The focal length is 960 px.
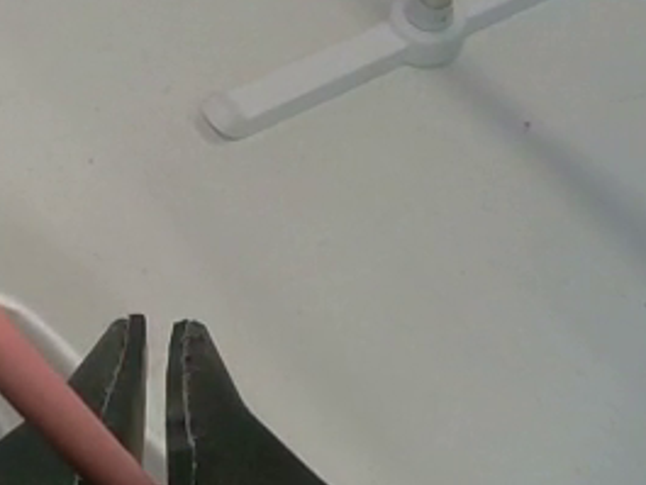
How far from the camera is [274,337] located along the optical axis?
1.971 feet

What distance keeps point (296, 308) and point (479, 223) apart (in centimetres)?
14.1

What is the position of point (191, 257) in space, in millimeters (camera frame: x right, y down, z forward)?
(-87, 10, 623)

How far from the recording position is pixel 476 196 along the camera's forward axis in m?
0.67

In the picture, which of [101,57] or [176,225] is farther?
[101,57]

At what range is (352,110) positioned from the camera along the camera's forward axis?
697mm

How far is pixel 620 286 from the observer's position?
0.65m

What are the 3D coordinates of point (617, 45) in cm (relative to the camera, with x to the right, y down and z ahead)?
(22.0, -14.9, 75.2)

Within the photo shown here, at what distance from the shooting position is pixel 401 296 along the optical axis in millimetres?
625

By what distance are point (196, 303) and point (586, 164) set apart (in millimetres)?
291

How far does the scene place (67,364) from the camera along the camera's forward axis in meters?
0.58

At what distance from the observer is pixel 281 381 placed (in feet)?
1.92

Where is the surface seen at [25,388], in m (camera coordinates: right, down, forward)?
(-0.028, 0.014, 0.086)

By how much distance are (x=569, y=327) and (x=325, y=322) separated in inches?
6.05

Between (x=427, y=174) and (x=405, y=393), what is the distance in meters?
0.16

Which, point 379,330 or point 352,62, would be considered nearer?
point 379,330

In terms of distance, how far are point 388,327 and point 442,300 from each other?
0.134 ft

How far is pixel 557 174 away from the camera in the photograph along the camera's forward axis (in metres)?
0.69

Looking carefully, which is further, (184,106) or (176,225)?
(184,106)

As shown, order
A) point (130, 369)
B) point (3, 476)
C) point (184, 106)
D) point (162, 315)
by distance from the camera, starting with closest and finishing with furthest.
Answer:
point (3, 476)
point (130, 369)
point (162, 315)
point (184, 106)

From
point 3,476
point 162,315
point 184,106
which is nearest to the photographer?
point 3,476

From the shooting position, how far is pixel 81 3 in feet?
2.38
